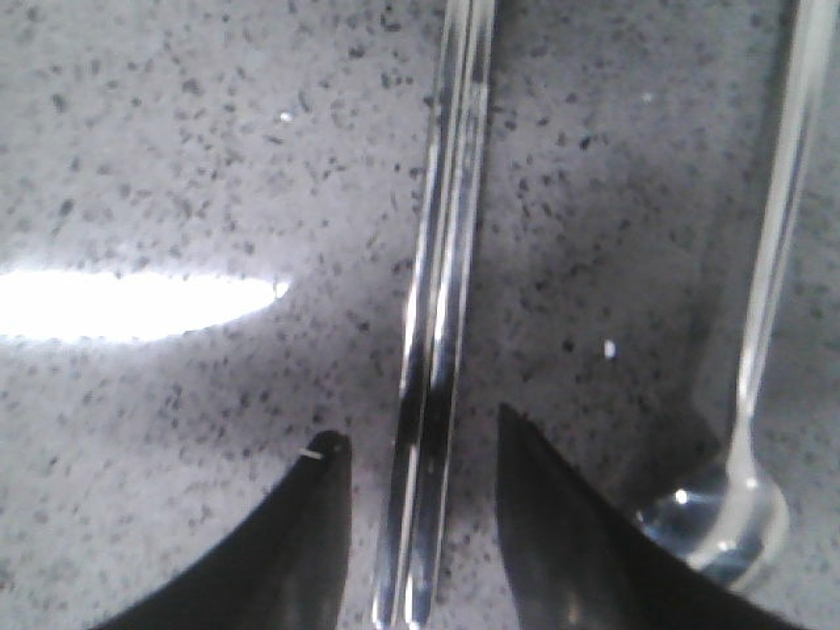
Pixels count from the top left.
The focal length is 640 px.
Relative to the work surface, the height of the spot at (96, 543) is 0 cm.
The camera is 13 cm above the work surface.
